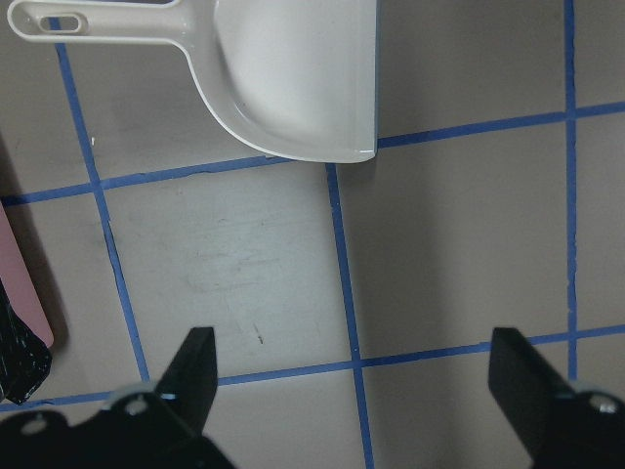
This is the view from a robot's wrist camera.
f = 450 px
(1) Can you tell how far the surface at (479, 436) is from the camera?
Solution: ~0.498 m
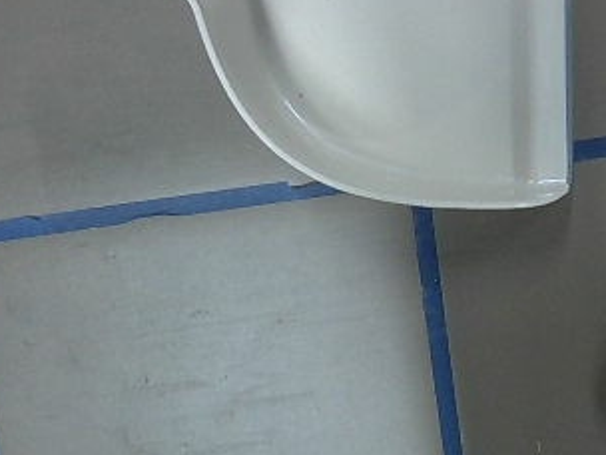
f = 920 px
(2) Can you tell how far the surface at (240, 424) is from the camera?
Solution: ~0.472 m
